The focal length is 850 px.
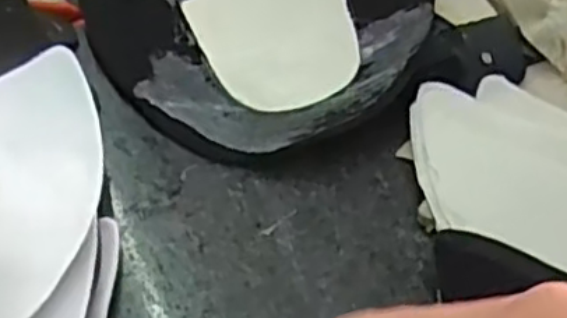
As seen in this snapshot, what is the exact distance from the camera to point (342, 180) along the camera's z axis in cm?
37.9

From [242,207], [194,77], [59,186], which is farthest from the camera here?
[194,77]

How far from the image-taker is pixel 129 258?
34.6 cm

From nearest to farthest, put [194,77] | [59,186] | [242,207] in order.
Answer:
[59,186]
[242,207]
[194,77]

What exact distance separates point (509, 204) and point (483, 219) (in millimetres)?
12

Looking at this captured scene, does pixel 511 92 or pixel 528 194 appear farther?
pixel 511 92

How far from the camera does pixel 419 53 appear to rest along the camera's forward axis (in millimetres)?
394

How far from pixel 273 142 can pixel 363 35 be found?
8.0 cm

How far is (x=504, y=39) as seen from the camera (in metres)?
0.418

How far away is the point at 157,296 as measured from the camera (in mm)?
338

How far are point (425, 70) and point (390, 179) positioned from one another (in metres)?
0.053

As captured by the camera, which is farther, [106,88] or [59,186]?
[106,88]

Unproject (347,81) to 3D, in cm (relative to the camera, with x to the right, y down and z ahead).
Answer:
(3.0, -3.6, 39.6)

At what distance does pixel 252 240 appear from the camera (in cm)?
35.8

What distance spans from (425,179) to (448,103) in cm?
4.0

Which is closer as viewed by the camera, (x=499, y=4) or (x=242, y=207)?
(x=242, y=207)

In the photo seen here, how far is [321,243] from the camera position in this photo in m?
0.358

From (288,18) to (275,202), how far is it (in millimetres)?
107

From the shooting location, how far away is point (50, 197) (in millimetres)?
328

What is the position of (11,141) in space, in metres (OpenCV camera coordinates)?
(-0.112, -0.007, 0.348)

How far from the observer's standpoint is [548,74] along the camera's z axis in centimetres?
41.6

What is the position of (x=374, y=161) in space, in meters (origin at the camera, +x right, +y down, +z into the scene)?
(0.041, 0.001, 0.386)

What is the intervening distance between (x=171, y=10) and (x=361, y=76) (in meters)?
0.107
